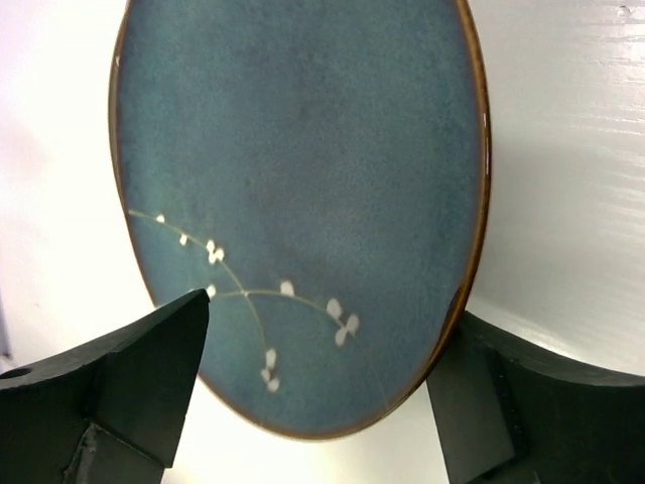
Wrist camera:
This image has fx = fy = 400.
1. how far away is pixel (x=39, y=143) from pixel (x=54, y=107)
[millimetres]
43 millimetres
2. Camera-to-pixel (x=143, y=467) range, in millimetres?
96 millimetres
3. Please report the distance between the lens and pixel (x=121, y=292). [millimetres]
291 millimetres
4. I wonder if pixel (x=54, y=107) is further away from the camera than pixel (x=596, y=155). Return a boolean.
True
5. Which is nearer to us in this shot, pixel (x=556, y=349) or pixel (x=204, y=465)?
Pixel (x=556, y=349)
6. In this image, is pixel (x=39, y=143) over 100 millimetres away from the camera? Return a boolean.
True
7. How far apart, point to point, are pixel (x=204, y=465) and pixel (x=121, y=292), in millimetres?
138 millimetres
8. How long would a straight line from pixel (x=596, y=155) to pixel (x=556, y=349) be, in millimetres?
66 millimetres
